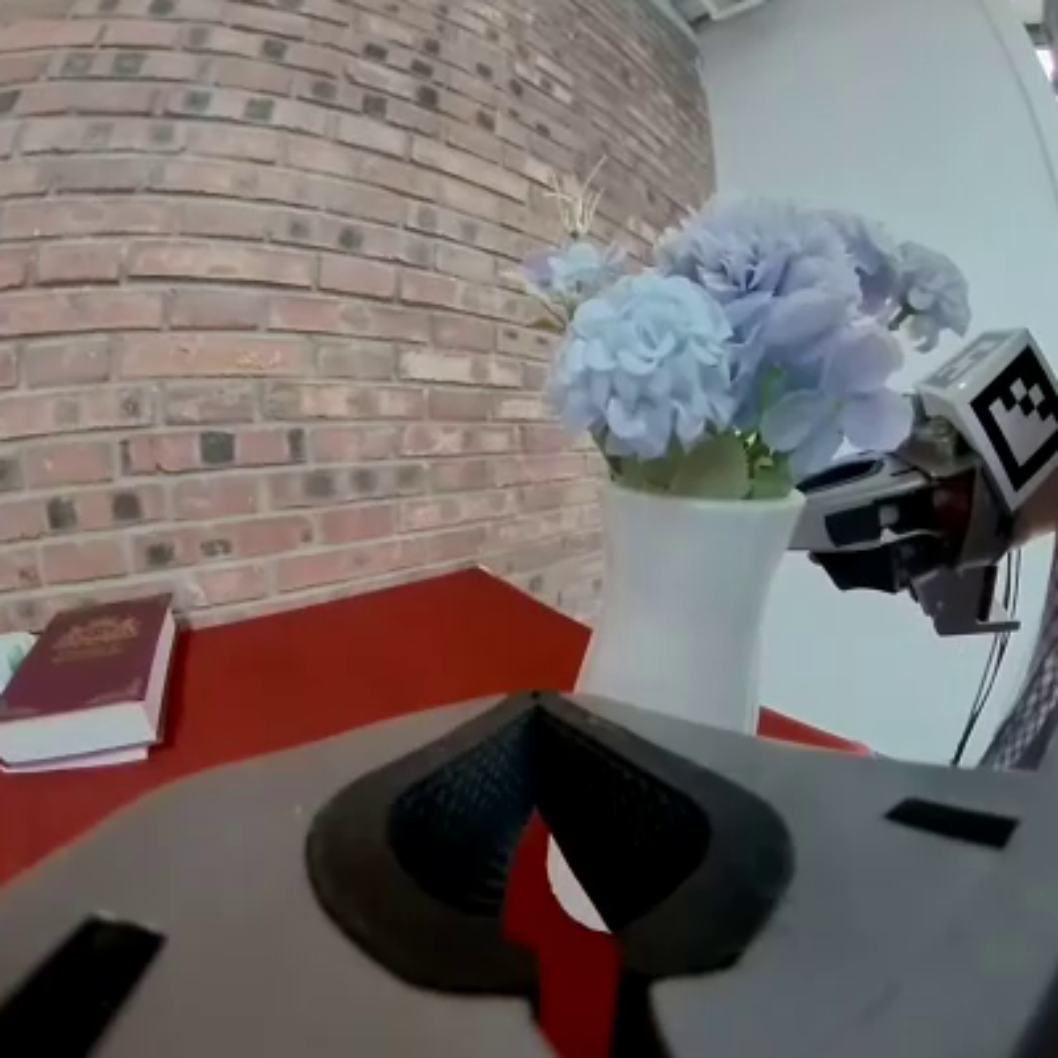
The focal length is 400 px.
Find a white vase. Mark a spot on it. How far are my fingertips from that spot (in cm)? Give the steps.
Where the fingertips would meet: at (551, 687), depth ≈ 11.0 cm
White vase: at (691, 567), depth ≈ 11.6 cm
Forward = object depth - fingertip depth = 11.6 - 11.0 = 0.6 cm
Right of the fingertips ≈ 4.3 cm
Down from the fingertips ≈ -3.4 cm
Total distance = √(forward² + right² + down²) = √(0.6² + 4.3² + (-3.4)²) = 5.5 cm
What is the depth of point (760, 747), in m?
0.06
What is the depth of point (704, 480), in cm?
10.7
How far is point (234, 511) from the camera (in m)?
0.45
